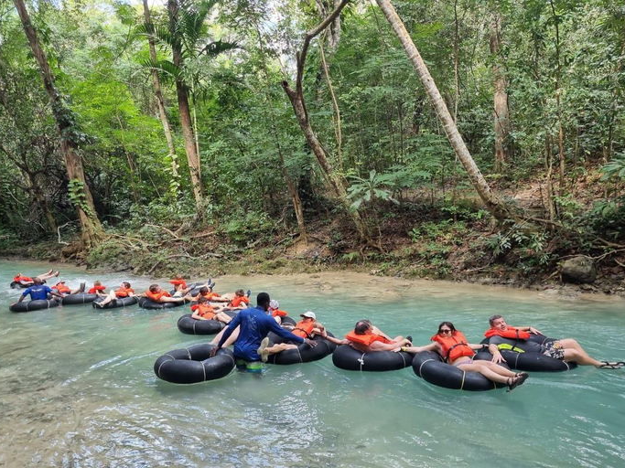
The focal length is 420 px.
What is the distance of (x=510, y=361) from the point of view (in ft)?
19.4

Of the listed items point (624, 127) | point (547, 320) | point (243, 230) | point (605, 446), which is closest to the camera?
point (605, 446)

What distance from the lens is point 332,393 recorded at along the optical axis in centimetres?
562

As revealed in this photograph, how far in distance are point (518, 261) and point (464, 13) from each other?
7.11 metres

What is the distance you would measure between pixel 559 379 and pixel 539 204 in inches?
315

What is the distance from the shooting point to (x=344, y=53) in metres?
14.3

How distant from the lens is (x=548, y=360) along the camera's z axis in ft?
18.9

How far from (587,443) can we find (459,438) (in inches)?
47.3

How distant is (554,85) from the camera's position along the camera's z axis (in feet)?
32.4

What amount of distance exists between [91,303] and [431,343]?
30.4 feet

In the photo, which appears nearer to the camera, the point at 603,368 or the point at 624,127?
the point at 603,368

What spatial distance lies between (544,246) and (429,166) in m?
3.89

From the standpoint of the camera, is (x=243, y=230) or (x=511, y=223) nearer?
(x=511, y=223)

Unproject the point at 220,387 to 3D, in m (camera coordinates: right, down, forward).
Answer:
(-1.30, 2.15, 5.89)

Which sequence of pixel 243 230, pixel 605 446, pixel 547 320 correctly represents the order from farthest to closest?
pixel 243 230 > pixel 547 320 > pixel 605 446

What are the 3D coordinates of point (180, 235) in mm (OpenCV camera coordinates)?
(-5528, 59, 17611)

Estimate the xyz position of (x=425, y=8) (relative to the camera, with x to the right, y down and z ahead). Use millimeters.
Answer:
(3506, -6969, 13012)

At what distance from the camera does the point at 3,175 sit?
22.3 metres

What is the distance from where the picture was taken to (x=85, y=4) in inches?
656

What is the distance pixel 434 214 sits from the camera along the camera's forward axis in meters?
13.9

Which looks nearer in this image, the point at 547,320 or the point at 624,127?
the point at 547,320

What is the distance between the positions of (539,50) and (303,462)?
1079 centimetres

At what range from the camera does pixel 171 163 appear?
751 inches
